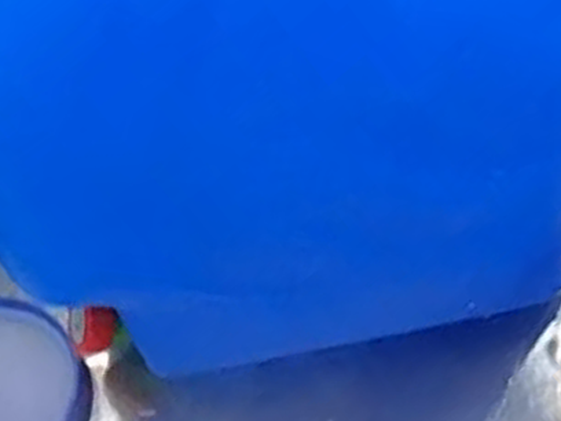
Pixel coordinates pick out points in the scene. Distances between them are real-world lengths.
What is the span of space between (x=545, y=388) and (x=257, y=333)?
0.182 m

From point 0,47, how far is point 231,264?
0.153m

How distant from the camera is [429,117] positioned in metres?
0.354

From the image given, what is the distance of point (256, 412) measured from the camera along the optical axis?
0.560 metres

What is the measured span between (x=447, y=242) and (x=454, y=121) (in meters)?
0.098

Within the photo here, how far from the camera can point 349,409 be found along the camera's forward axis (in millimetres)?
552

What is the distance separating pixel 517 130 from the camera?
37.8 centimetres

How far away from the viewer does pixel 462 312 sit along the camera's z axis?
21.15 inches

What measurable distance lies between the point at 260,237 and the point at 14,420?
0.243 metres

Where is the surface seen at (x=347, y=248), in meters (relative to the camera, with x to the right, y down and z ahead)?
(0.031, 0.018, 0.429)

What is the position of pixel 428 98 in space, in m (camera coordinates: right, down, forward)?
(0.056, -0.042, 0.350)

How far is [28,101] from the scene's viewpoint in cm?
34.1

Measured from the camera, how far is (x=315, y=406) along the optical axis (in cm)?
55.7

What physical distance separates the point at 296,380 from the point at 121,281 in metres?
0.164

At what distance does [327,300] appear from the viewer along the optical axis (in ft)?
1.542

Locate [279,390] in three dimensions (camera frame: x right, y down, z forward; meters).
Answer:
(0.000, 0.109, 0.563)

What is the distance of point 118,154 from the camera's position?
1.201ft

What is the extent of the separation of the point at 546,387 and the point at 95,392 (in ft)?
0.911
